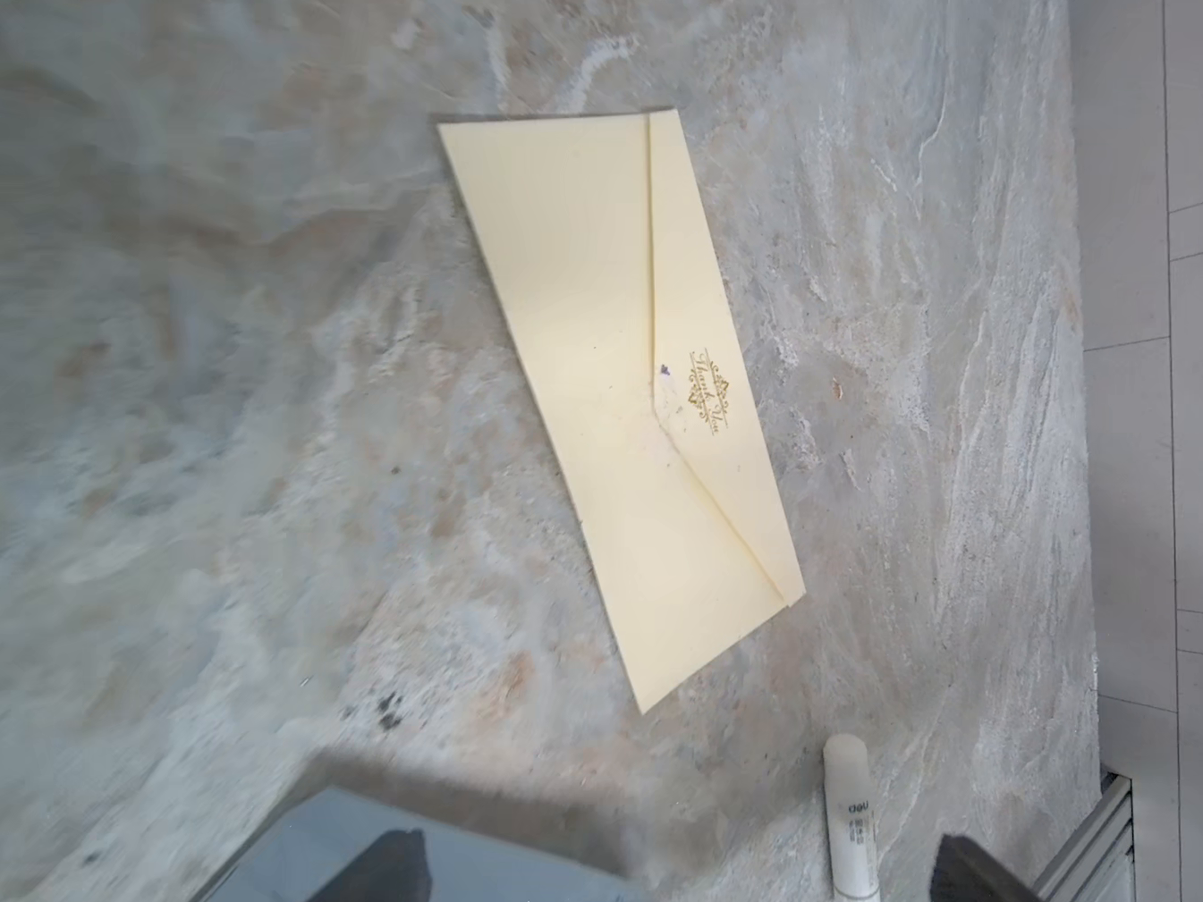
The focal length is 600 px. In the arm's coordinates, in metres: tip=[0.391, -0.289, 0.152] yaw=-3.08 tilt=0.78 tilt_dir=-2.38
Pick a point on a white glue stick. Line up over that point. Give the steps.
White glue stick: pixel (849, 830)
Going straight down, the gripper lands at: (422, 677)
Error right in the image ≈ 0.211 m
Error up in the image ≈ -0.105 m
Image right, in the arm's axes = (cos(yaw), sin(yaw)) = (cos(-3.08), sin(-3.08)) = (-0.998, -0.062)
Image up, in the arm's axes = (-sin(yaw), cos(yaw)) = (0.062, -0.998)
Move = error right × image right + error up × image up = 0.211 × (-0.998, -0.062) + (-0.105) × (0.062, -0.998) = (-0.217, 0.092) m
New position = tip + move = (0.391, -0.289) + (-0.217, 0.092) = (0.174, -0.197) m
Distance to move = √((-0.217)² + 0.092²) = 0.236 m
Lined up to begin with (within 0.02 m)? 0.236 ≥ 0.02, so no
